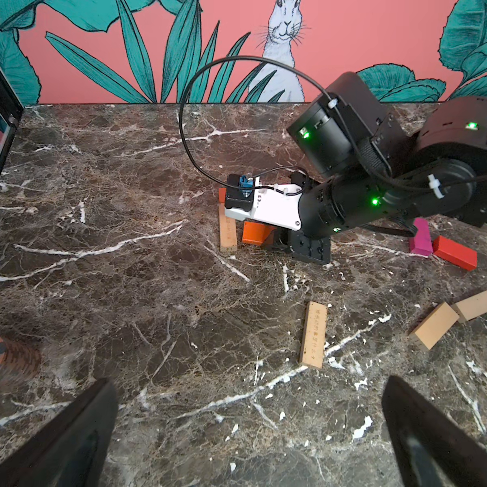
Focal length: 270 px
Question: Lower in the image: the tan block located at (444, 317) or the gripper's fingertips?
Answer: the gripper's fingertips

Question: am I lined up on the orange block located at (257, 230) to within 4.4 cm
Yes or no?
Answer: no

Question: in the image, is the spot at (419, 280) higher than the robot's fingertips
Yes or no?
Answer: yes

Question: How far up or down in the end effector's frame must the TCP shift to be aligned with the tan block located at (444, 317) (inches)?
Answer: down: 6.9 in

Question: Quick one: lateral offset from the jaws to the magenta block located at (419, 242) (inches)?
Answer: right: 11.0 in

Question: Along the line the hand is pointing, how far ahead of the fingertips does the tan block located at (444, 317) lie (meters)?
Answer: about 0.227 m

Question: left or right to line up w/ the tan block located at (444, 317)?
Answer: right

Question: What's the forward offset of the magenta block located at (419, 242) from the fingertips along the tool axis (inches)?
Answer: about 12.8 in

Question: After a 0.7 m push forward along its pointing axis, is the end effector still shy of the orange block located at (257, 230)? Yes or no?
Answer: no

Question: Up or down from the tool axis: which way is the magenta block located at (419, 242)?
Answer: down

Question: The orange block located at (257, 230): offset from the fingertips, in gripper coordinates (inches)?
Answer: right: 0.7 in, down: 3.6 in and forward: 12.3 in

